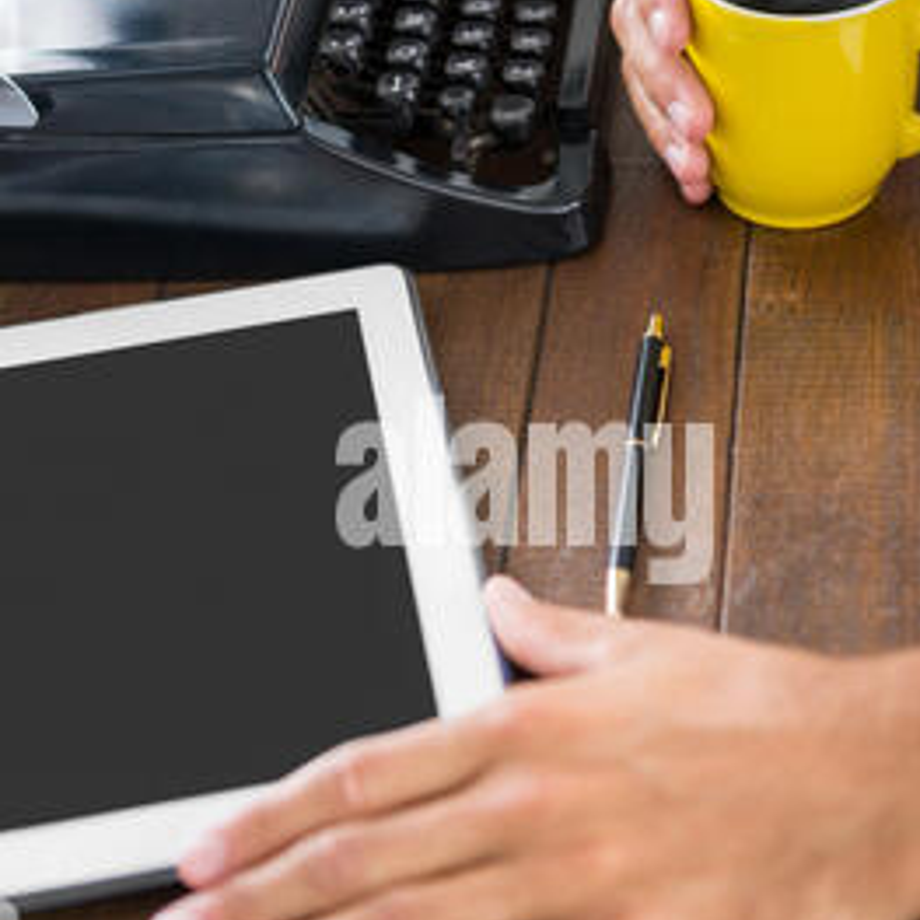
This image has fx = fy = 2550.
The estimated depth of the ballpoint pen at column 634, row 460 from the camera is 815 millimetres.
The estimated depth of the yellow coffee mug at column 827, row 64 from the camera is 810 millimetres.
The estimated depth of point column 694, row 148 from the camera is 857 millimetres.
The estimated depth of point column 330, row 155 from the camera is 843 millimetres.
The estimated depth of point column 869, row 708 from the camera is 722 millimetres.
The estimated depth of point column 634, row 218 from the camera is 890 millimetres.
